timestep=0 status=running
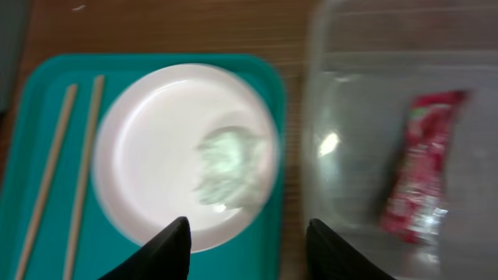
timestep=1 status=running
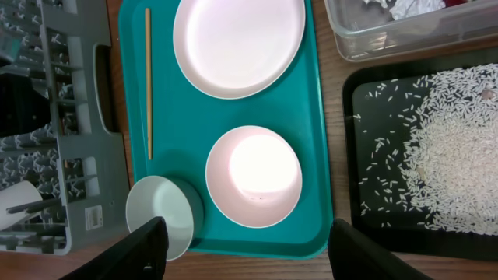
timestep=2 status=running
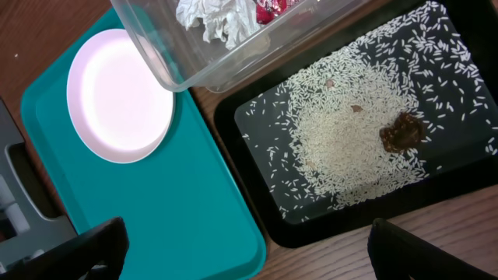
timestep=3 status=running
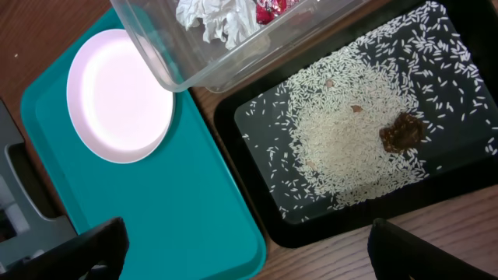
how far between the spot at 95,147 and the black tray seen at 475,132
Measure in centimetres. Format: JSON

{"estimate_cm": 47.3}

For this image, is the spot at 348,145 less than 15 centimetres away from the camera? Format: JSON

{"estimate": false}

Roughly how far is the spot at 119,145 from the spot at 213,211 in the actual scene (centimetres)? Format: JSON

{"estimate_cm": 17.4}

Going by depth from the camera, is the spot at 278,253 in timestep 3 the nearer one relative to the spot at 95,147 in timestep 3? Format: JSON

{"estimate": true}

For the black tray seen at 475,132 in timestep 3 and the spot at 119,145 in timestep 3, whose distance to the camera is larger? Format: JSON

{"estimate": "spot at 119,145 in timestep 3"}

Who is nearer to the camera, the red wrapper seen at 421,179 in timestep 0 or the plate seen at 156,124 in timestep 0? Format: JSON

{"estimate": "red wrapper"}

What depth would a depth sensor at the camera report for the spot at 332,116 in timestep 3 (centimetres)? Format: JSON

{"estimate_cm": 28.6}

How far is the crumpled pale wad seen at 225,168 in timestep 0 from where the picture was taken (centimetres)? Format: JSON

{"estimate_cm": 25.3}

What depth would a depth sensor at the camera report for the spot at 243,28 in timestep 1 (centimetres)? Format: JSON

{"estimate_cm": 33.6}

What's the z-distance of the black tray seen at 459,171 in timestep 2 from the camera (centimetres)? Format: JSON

{"estimate_cm": 25.5}

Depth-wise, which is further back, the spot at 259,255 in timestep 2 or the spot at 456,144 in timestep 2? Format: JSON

{"estimate": "spot at 259,255 in timestep 2"}

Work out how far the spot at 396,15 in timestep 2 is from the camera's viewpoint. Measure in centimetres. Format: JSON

{"estimate_cm": 25.5}

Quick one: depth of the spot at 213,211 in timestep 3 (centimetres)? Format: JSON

{"estimate_cm": 34.9}

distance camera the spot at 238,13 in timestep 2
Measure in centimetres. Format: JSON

{"estimate_cm": 27.9}

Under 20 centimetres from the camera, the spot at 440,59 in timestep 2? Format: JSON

{"estimate": false}

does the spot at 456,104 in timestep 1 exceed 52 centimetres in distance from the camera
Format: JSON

{"estimate": false}

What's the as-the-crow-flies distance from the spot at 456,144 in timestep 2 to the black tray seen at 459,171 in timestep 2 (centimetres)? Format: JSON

{"estimate_cm": 2.8}

